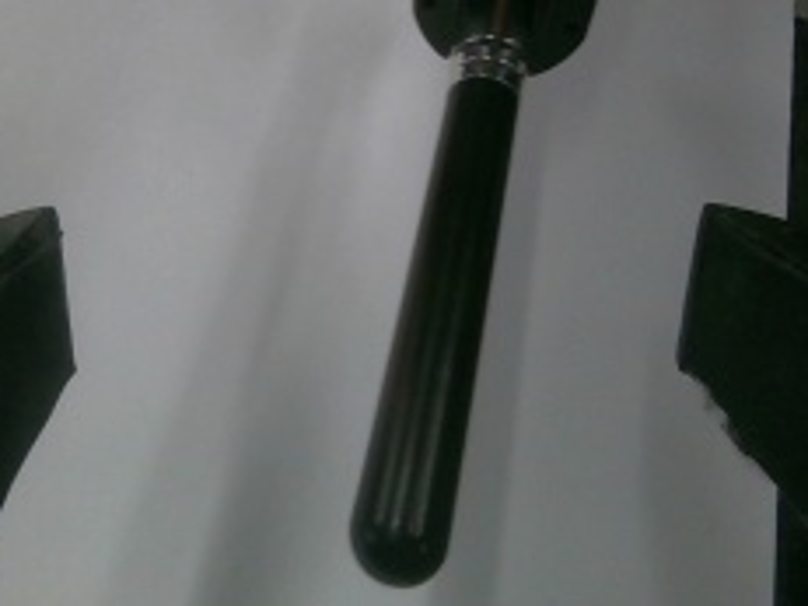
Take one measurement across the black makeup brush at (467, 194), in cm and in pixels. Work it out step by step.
True span ≈ 1.1 cm
Opposite edges: (428, 187), (503, 202)
Apparent span = √((503 - 428)² + (202 - 187)²) = 76 px
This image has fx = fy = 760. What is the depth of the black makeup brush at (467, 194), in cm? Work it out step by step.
Distance from the camera = focal length × true span / apparent span = 760 × 1.1 / 76 = 11.0 cm
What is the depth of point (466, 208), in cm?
11.1
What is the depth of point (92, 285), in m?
0.178
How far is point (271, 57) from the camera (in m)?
0.205
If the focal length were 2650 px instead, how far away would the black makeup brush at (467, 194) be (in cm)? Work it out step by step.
Distance from the camera = focal length × true span / apparent span = 2650 × 1.1 / 76 = 38.4 cm
